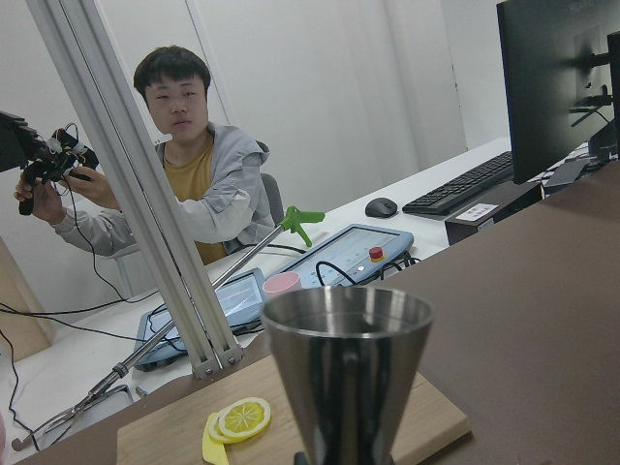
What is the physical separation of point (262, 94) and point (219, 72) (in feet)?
0.848

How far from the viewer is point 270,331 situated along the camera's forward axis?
0.429 ft

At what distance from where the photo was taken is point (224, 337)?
23.87 inches

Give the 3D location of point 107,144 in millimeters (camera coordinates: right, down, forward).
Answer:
(-227, -101, 502)

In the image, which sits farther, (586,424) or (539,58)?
(539,58)

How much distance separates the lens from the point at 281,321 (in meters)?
0.152

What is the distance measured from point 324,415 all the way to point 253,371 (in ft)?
1.542

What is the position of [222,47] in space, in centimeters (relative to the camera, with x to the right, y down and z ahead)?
(-46.3, -98.3, 236.6)

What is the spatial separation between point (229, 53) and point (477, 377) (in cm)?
229.3

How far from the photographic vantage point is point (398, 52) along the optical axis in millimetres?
2410

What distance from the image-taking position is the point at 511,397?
1.438ft

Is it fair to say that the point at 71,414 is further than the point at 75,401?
No

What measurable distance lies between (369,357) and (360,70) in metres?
2.752

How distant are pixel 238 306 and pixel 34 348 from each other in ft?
1.851

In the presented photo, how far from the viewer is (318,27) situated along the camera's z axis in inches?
99.77

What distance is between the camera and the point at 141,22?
7.159 ft

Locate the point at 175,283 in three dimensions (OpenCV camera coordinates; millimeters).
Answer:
(-169, 61, 567)

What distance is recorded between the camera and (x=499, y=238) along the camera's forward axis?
2.406 feet

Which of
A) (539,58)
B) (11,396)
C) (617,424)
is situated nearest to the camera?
(617,424)

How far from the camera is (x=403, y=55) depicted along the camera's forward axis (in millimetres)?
2395

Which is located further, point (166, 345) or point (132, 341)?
point (132, 341)

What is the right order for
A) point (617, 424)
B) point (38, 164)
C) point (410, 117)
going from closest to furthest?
point (617, 424), point (38, 164), point (410, 117)

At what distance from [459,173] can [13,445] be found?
1.281 metres
